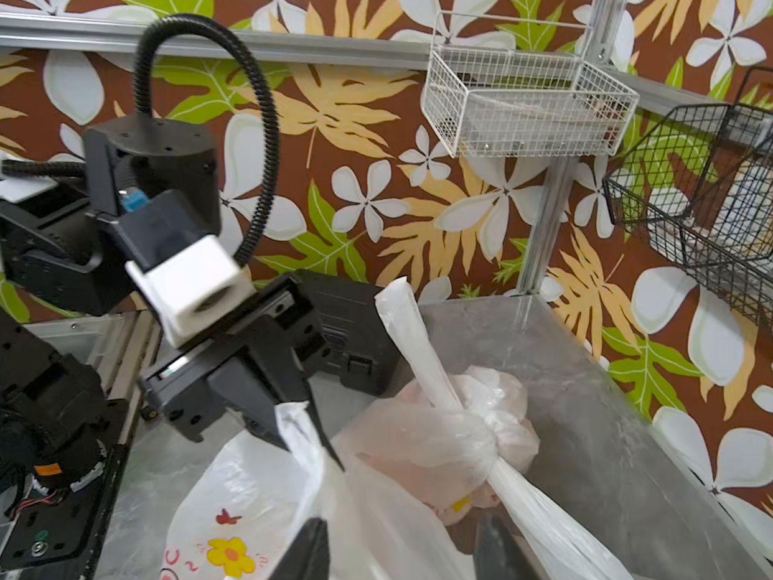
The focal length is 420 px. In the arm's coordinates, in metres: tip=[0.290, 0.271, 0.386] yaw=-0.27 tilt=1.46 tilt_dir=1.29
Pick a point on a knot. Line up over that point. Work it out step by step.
Knot: pixel (477, 439)
Where the gripper would land: below the picture
Gap right in the picture: about 0.087 m
Gap up in the picture: about 0.206 m
Picture right, in the arm's axes = (cos(yaw), sin(yaw)) = (cos(-0.27), sin(-0.27)) = (0.964, -0.267)
Picture up, in the arm's axes = (-sin(yaw), cos(yaw)) = (0.267, 0.964)
Move = gap right * picture right + gap up * picture up = 0.087 * (0.964, -0.267) + 0.206 * (0.267, 0.964) = (0.139, 0.175) m
Target = tip + move = (0.290, 0.271) + (0.139, 0.175) = (0.429, 0.446) m
Distance to move = sqrt(0.139^2 + 0.175^2) = 0.223 m
Lined up to begin with (within 0.02 m)? 0.223 >= 0.02, so no
